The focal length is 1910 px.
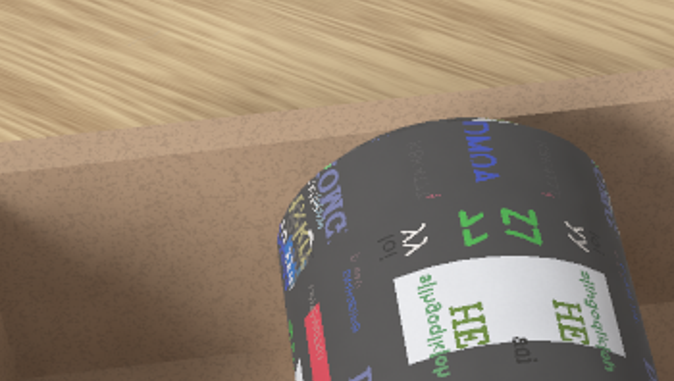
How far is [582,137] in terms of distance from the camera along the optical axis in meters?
0.480

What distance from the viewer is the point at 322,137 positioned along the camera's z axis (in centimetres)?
47.3

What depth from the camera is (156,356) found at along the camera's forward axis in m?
0.518

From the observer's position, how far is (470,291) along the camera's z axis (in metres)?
0.398

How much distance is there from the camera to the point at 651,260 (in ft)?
1.674
